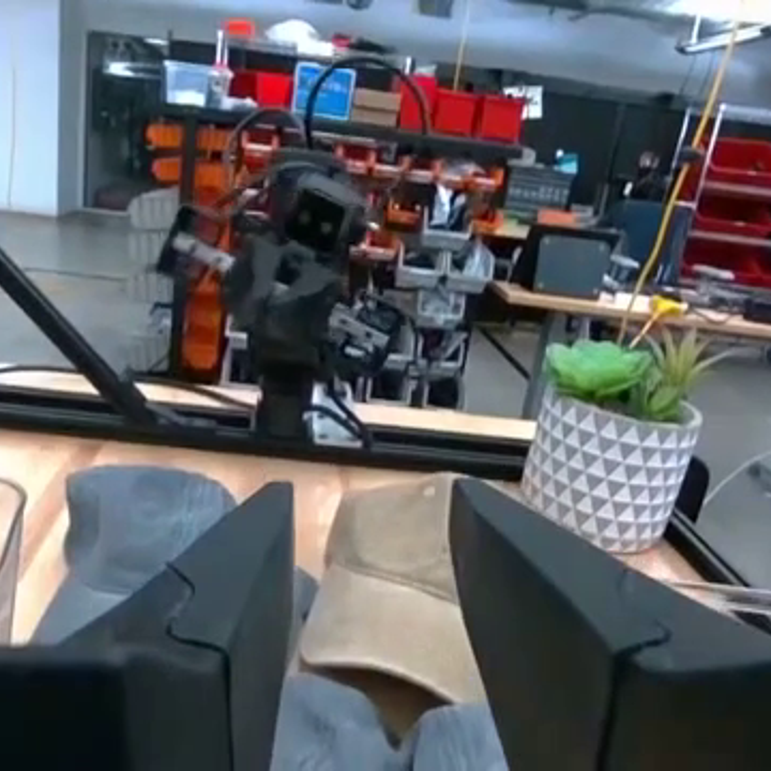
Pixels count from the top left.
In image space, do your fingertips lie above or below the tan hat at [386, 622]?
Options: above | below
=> above
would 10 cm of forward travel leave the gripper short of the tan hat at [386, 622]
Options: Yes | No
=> Yes
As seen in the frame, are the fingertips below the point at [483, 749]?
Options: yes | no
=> no
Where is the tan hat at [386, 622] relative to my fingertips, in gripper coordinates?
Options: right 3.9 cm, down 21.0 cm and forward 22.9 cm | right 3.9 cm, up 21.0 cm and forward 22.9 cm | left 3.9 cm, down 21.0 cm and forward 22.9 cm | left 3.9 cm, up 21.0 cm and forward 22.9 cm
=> right 3.9 cm, down 21.0 cm and forward 22.9 cm
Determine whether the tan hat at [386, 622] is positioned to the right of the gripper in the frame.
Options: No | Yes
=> Yes
